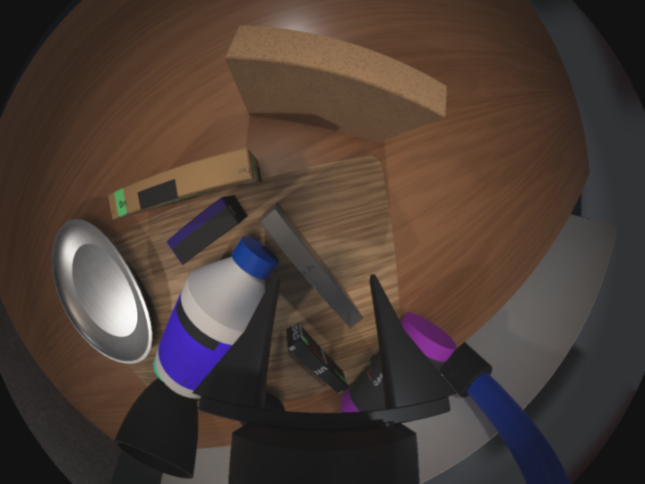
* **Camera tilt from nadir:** 18°
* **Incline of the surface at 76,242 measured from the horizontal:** 22°
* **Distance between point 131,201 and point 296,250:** 11 centimetres
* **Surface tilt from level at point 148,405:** 84°
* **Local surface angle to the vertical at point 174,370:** 71°
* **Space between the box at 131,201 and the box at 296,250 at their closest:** 2 centimetres
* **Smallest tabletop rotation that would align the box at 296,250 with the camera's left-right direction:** 54°
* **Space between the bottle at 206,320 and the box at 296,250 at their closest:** 1 centimetre
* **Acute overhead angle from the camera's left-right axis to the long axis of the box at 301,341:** 59°
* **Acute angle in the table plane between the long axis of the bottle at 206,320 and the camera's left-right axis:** 52°
